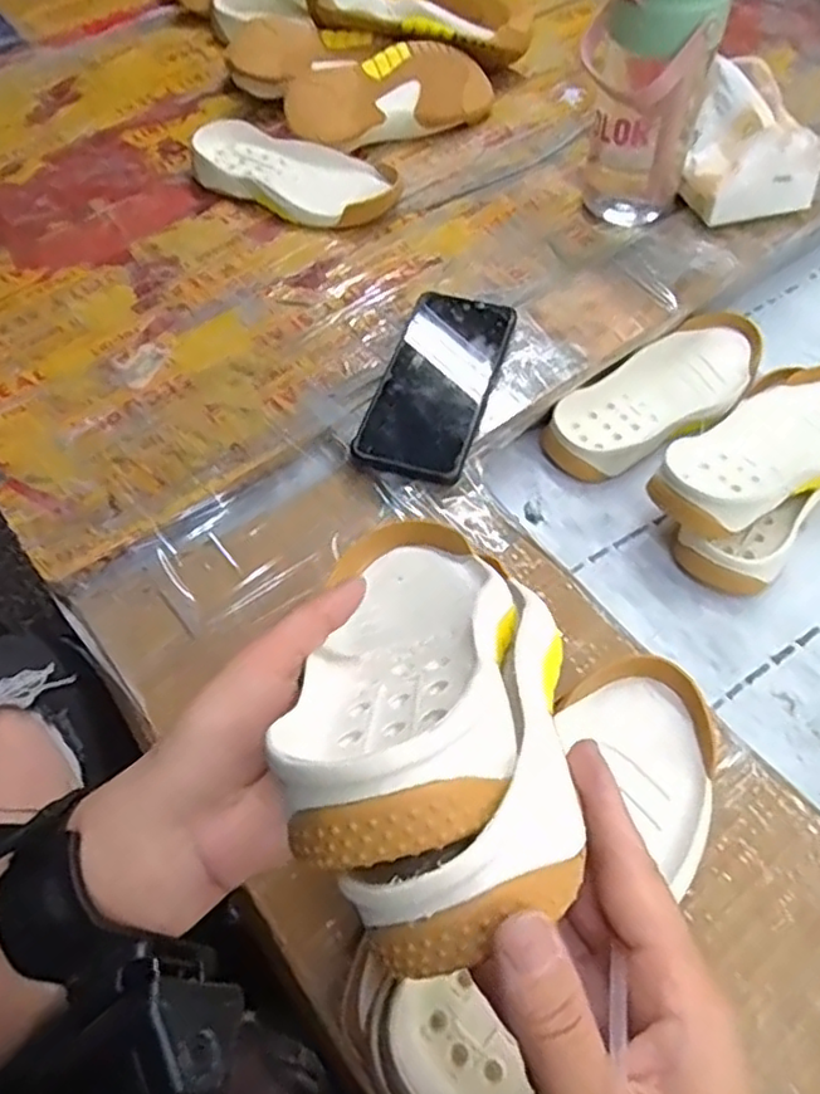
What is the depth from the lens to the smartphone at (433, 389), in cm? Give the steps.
Edges: (469, 299), (398, 476)
True size across the line of sight ≈ 13.9 cm
Size in the image = √((469 − 398)² + (476 − 299)²) = 191 px
Focal length ≈ 750 px
Depth = focal length × true size ÷ size in the image = 750 × 13.9 ÷ 191 = 54.6 cm
